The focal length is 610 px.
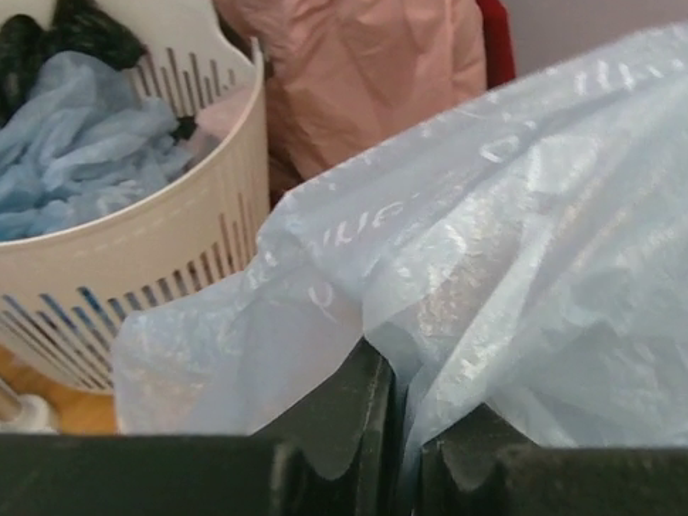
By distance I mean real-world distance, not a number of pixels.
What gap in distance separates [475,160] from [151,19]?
61.1 centimetres

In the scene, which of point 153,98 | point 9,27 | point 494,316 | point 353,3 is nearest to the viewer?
point 494,316

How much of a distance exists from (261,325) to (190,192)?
0.33m

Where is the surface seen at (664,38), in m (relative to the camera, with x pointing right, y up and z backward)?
(0.066, 0.045, -0.120)

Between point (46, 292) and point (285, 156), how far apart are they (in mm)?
342

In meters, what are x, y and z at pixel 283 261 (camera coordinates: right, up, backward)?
(-0.014, -0.001, -0.147)

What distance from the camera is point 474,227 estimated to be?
102mm

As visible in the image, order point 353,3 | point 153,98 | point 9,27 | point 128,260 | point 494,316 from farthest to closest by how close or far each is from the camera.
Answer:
point 153,98 > point 9,27 > point 353,3 > point 128,260 > point 494,316

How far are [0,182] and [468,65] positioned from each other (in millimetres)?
421

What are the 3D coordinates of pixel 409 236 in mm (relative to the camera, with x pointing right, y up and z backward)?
(12, 4, -109)

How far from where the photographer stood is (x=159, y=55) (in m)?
0.67

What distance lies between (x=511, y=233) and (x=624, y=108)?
0.03m

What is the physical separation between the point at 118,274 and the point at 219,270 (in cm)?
10.1

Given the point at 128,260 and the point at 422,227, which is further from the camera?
the point at 128,260

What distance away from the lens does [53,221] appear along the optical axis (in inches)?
20.66

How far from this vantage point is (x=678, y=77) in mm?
110

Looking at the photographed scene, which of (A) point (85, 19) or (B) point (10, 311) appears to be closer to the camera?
(B) point (10, 311)

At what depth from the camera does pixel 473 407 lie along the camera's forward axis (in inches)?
3.49

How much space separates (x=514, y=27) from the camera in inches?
32.73

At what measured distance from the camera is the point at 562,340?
9.7 centimetres

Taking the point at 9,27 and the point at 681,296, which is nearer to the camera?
the point at 681,296

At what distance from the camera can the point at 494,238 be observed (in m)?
0.10

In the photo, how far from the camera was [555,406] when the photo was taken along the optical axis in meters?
0.10
